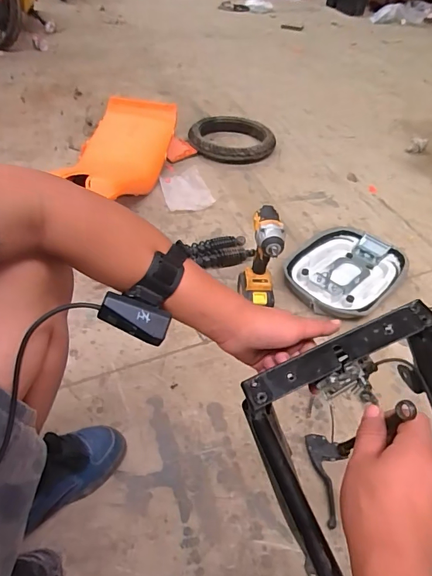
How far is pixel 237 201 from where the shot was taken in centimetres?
139.0

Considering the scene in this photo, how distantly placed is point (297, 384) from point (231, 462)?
1.370 ft

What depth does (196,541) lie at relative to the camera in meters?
0.645

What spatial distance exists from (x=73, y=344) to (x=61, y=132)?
1081mm

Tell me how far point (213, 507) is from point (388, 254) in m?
0.868

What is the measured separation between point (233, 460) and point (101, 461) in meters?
0.240

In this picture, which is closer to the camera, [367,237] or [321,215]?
[367,237]

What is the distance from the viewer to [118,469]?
2.334ft

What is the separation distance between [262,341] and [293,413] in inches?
17.88

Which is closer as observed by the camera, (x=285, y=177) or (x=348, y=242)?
(x=348, y=242)

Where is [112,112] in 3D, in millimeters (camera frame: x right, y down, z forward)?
(-403, -679, 1545)

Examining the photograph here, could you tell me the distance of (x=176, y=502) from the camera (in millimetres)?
685

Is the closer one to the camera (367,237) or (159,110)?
(367,237)

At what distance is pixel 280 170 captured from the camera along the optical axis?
160.9 centimetres

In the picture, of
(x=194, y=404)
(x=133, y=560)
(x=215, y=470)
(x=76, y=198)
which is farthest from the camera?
(x=194, y=404)

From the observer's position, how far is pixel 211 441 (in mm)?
770

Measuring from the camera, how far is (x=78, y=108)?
1.834m

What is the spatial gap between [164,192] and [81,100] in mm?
835

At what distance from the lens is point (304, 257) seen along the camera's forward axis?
116.2cm

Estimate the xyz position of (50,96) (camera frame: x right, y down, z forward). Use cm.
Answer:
(-78.3, -90.8, 188.9)

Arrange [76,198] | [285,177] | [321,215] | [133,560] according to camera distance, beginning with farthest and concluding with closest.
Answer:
[285,177] > [321,215] > [133,560] > [76,198]

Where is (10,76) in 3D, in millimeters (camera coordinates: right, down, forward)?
(-1061, -1088, 2056)

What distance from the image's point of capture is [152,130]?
155.6cm
